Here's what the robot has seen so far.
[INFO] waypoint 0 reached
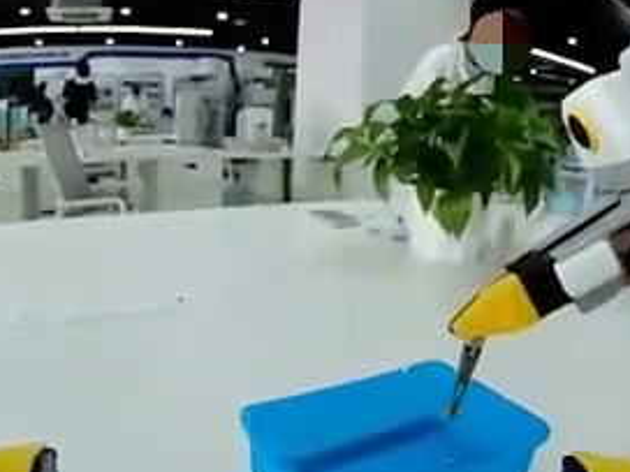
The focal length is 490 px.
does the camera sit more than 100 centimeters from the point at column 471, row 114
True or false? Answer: false
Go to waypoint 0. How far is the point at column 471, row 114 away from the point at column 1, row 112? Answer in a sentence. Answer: The estimated distance from the point at column 1, row 112 to the point at column 471, row 114 is 536.1 centimeters.
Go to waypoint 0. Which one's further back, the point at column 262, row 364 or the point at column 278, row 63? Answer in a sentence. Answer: Out of the point at column 262, row 364 and the point at column 278, row 63, the one further from the camera is the point at column 278, row 63.
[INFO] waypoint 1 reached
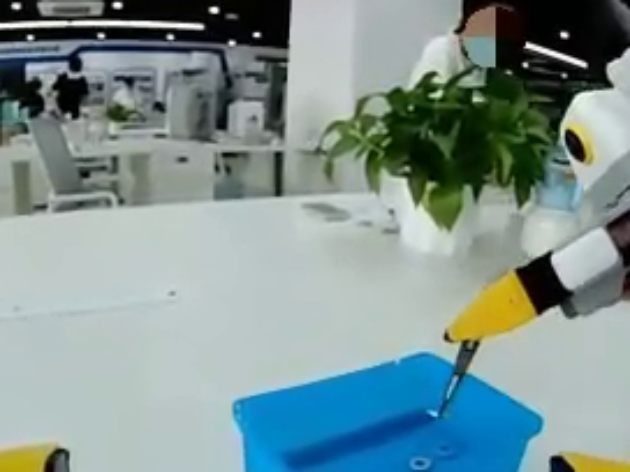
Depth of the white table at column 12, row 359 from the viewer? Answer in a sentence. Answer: The scene depth at the white table at column 12, row 359 is 40.7 centimeters.
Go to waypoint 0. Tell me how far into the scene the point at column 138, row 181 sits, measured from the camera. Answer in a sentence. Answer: From where the picture was taken, the point at column 138, row 181 is about 279.0 centimeters away.
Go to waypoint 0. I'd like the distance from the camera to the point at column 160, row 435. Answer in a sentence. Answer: The point at column 160, row 435 lies at roughly 34.2 centimeters from the camera.
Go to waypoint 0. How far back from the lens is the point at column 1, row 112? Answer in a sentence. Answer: The estimated depth of the point at column 1, row 112 from the camera is 442.6 centimeters.
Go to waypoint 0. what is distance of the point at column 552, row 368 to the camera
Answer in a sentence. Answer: Looking through the camera, the point at column 552, row 368 is about 45.3 centimeters away.
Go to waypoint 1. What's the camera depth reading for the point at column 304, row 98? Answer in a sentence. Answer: Seen from the camera, the point at column 304, row 98 lies at a depth of 368.6 centimeters.
